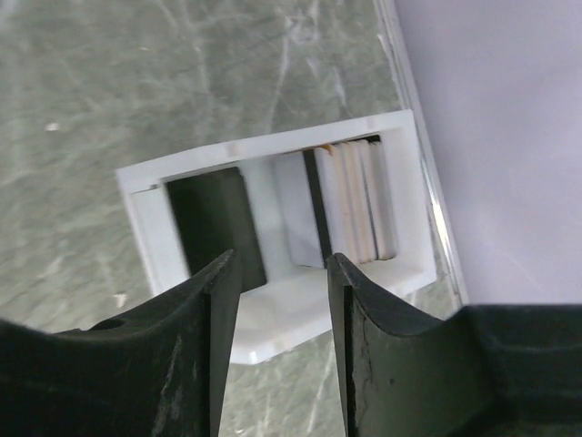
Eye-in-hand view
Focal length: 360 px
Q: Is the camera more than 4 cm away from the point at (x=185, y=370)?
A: Yes
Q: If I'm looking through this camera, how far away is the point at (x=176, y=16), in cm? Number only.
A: 23.9
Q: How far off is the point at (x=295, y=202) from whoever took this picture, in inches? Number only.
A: 10.3
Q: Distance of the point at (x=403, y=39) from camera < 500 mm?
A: Yes
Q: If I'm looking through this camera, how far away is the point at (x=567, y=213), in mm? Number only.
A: 295
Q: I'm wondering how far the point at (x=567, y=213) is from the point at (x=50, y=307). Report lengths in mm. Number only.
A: 391
